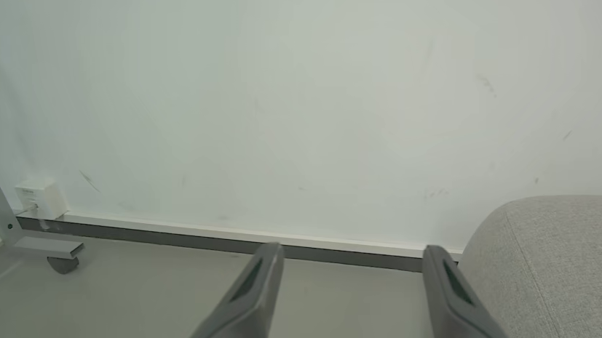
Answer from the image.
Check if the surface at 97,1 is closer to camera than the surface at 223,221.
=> Yep.
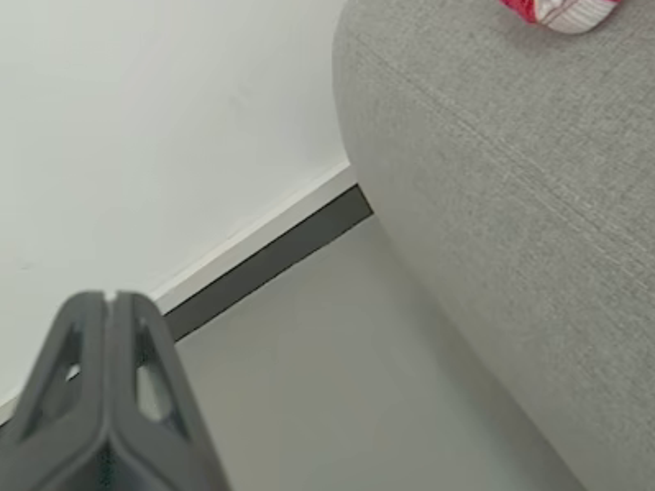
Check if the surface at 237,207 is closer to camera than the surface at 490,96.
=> Nope.
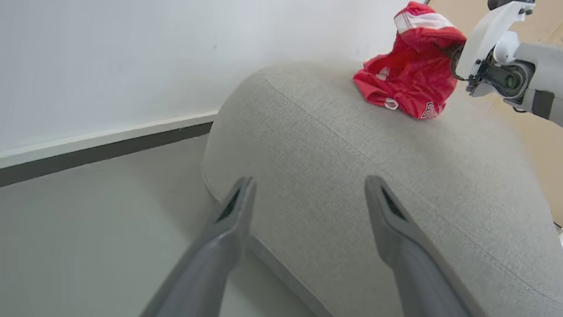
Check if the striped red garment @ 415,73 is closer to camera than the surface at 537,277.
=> Nope.
